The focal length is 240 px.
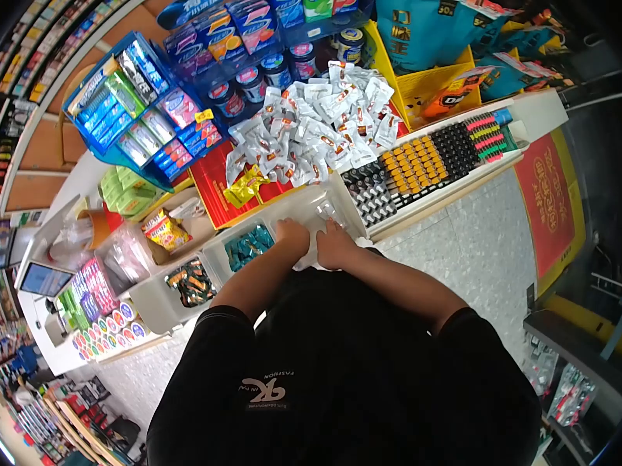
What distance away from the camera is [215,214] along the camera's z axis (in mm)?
443

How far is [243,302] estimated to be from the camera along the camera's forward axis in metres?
0.324

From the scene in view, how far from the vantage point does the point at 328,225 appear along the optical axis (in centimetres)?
56.2

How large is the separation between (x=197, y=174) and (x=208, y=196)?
55 millimetres

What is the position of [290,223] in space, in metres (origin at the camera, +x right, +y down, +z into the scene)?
(-0.050, -0.024, 0.584)

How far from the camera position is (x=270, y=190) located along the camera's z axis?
0.438 metres

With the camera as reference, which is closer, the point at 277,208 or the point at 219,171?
the point at 219,171

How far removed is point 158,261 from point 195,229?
0.125 meters

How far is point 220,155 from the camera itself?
0.434 m

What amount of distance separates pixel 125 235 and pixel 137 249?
4.6 centimetres

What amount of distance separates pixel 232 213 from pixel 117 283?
16.82 inches

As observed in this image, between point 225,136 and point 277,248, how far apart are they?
244mm

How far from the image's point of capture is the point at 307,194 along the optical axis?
670mm

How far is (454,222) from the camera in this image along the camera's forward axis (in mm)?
1287

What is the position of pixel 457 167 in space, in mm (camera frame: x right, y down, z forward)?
(302, -139, 413)

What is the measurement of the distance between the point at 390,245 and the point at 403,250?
9.0 centimetres

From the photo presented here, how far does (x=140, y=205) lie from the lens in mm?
390

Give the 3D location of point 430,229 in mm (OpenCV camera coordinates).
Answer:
(717, -27, 1304)

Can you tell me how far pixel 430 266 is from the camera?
1314mm
